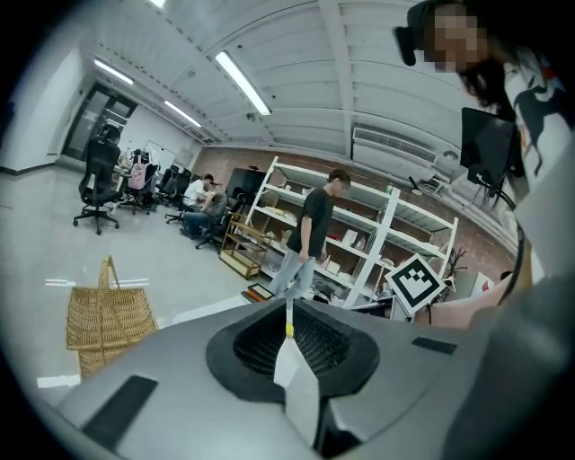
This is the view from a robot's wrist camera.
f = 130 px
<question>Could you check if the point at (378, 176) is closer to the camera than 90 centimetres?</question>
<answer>no</answer>
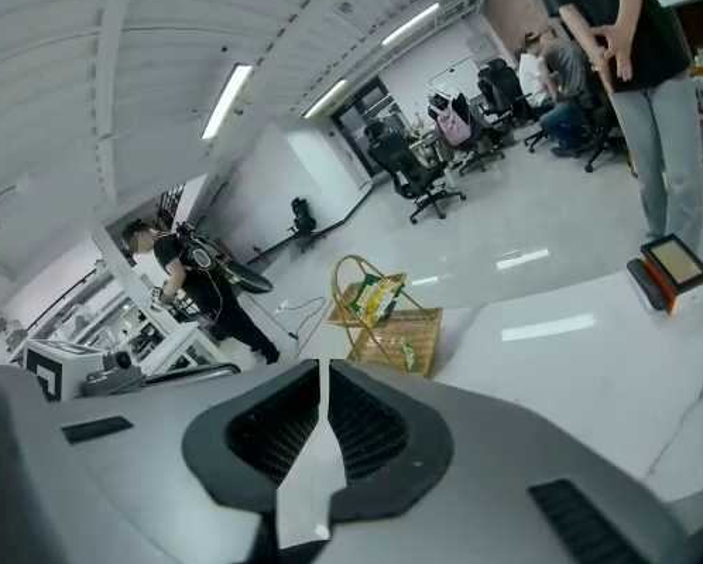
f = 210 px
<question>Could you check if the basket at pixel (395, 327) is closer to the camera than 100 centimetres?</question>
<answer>yes</answer>
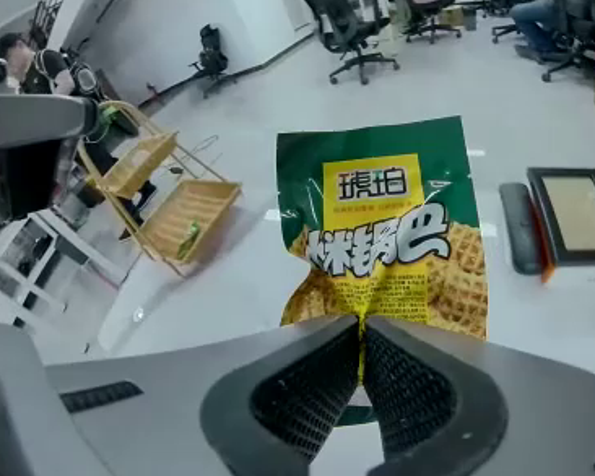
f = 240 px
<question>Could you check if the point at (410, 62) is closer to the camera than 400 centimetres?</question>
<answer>yes</answer>
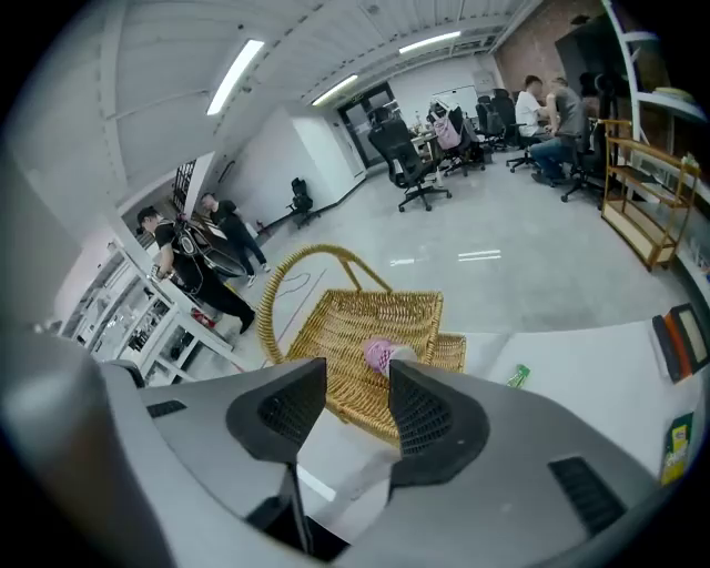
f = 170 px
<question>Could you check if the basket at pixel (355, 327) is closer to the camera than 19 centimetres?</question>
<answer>no</answer>
